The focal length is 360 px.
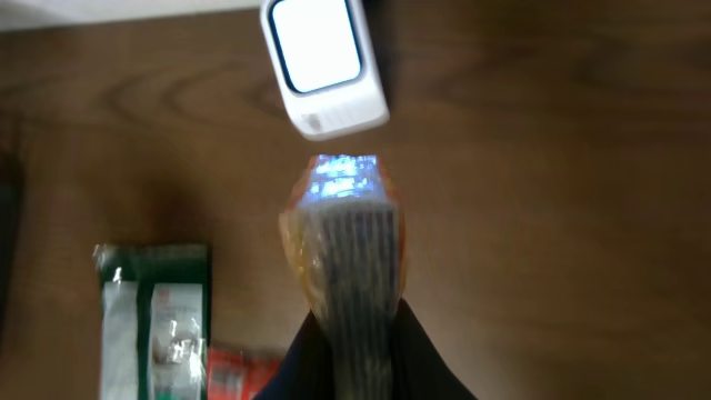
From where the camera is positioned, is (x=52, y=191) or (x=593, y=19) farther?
(x=52, y=191)

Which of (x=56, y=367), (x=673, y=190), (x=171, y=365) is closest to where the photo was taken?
(x=673, y=190)

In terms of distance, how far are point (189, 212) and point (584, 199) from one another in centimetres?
40.7

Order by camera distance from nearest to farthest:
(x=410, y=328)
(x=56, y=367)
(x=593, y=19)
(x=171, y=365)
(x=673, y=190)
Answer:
1. (x=410, y=328)
2. (x=673, y=190)
3. (x=593, y=19)
4. (x=171, y=365)
5. (x=56, y=367)

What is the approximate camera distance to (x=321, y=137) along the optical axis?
377 millimetres

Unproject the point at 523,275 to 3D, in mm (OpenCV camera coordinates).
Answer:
(159, 71, 333)

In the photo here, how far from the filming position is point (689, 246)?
0.31m

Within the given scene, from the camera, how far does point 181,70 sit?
0.43 metres

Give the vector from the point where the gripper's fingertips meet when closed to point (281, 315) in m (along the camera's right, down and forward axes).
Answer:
(-0.074, 0.088, 0.284)

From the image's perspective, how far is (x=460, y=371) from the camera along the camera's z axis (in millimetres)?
339

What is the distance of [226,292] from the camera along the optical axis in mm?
394

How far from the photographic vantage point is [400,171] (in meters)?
0.36

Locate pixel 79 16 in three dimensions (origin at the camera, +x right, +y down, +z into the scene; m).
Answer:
(-0.346, -0.231, 0.452)

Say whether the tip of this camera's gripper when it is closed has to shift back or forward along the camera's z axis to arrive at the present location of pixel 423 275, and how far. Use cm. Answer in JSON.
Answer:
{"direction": "forward", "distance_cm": 25.7}

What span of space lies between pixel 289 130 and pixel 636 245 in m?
0.35

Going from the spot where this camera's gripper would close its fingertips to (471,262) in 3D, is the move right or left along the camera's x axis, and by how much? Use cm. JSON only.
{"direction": "right", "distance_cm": 11.4}

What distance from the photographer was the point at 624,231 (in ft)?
1.04

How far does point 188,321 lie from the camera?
38.6 cm

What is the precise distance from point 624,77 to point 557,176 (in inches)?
4.26

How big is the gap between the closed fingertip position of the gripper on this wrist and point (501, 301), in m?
0.28

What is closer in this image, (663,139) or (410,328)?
(410,328)

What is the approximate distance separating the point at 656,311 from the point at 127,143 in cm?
57.6

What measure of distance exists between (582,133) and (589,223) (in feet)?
0.27

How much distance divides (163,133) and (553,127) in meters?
0.42

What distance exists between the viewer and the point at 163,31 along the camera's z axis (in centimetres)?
43.6

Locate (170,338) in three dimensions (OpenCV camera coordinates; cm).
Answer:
(-19.6, 15.1, 38.7)

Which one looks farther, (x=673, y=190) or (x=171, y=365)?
(x=171, y=365)
